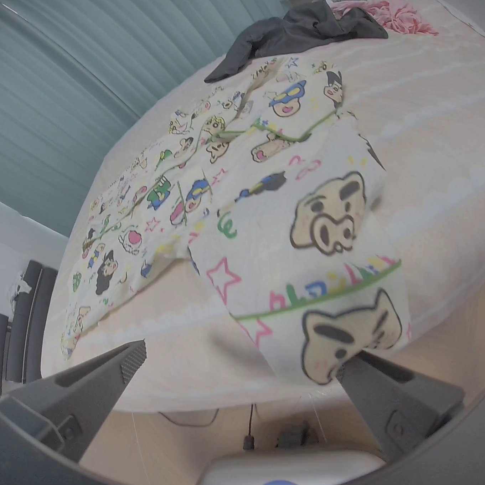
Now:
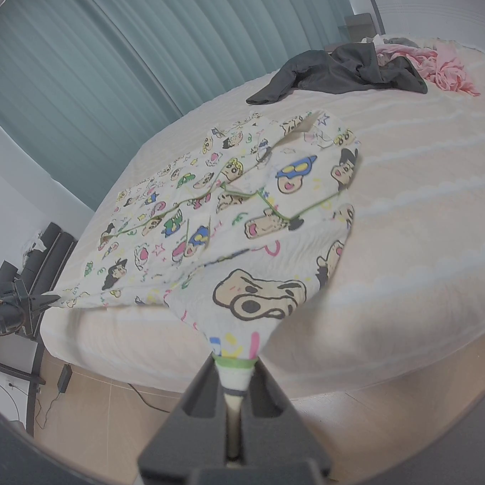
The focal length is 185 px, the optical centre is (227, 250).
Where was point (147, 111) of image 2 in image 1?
[103, 122]
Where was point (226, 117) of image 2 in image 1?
[186, 102]
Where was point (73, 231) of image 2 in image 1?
[53, 263]
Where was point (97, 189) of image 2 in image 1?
[67, 214]
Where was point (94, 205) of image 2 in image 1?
[67, 231]
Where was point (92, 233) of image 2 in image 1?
[72, 251]
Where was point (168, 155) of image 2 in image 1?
[133, 154]
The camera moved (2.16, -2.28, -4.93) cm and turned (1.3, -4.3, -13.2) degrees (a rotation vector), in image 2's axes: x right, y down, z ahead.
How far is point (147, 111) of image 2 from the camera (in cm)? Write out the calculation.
Same point in image 1: (103, 122)
Lens distortion: too large to triangulate
Depth ≈ 126.9 cm
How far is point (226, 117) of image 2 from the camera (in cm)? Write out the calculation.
Same point in image 1: (186, 102)
Lens distortion: too large to triangulate
Depth ≈ 55.5 cm
